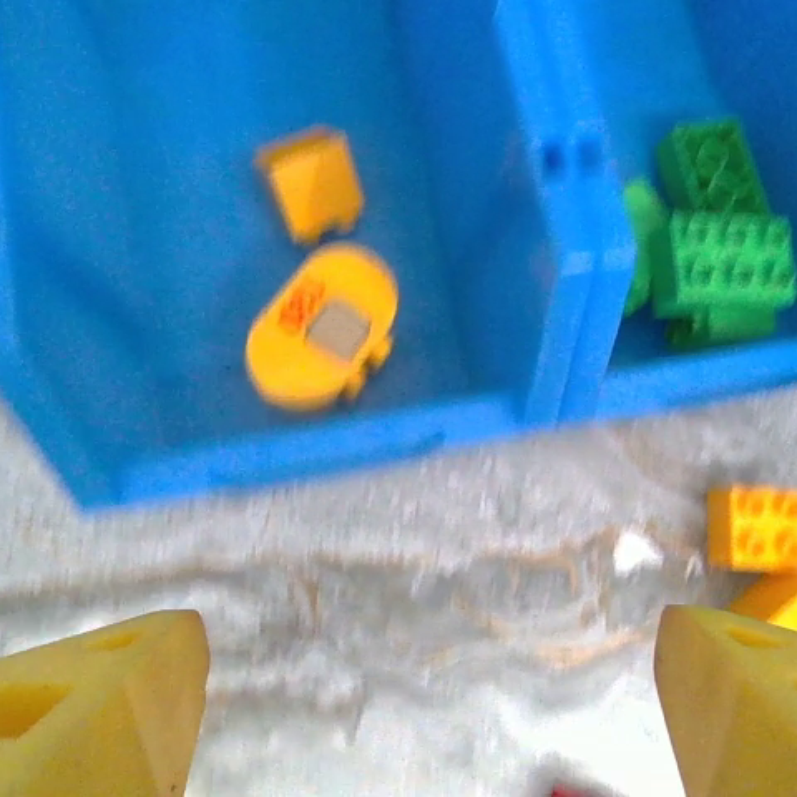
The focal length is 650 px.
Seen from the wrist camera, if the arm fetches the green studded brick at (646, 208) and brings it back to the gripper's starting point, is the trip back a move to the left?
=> Yes
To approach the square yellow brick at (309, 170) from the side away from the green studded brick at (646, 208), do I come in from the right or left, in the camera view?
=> Left
